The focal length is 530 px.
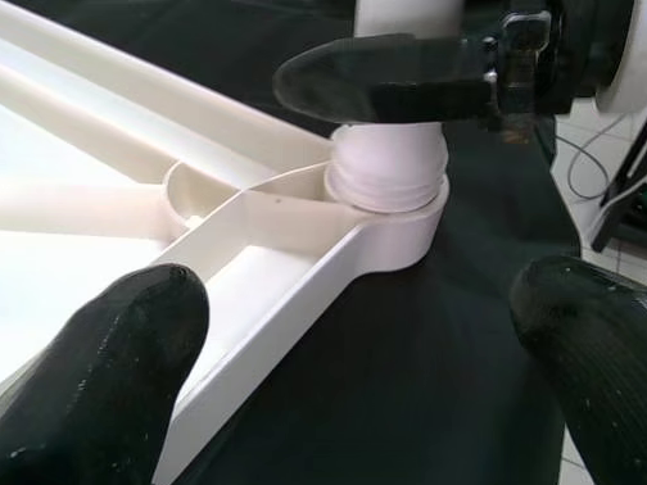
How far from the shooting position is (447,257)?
0.240 metres

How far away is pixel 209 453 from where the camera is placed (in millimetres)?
177

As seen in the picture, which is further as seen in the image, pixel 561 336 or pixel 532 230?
pixel 532 230

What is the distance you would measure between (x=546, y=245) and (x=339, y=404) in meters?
0.127

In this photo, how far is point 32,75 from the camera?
292 millimetres

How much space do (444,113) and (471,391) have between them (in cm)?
10.7

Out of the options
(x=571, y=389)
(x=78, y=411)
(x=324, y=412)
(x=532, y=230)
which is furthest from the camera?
(x=532, y=230)

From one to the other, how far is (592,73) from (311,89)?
0.245ft

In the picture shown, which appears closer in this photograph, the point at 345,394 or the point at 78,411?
the point at 78,411

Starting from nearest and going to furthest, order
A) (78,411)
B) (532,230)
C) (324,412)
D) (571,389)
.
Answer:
(78,411), (571,389), (324,412), (532,230)

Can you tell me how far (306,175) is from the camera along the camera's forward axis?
223 mm

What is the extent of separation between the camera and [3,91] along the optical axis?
0.295m

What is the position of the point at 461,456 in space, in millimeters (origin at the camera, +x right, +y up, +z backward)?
(47, -73, -179)

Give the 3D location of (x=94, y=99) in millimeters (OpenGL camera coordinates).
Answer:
(-122, 76, -278)

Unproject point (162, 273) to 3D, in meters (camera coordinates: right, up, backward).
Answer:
(-0.027, -0.005, -0.087)

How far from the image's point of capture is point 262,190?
8.49 inches

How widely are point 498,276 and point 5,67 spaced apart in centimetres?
29.0

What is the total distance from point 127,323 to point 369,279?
0.167 meters

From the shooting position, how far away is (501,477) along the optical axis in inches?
7.00

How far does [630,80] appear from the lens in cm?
12.9

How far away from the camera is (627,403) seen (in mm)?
69

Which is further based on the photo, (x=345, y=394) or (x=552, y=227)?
(x=552, y=227)

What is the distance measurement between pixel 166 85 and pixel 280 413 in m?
0.174
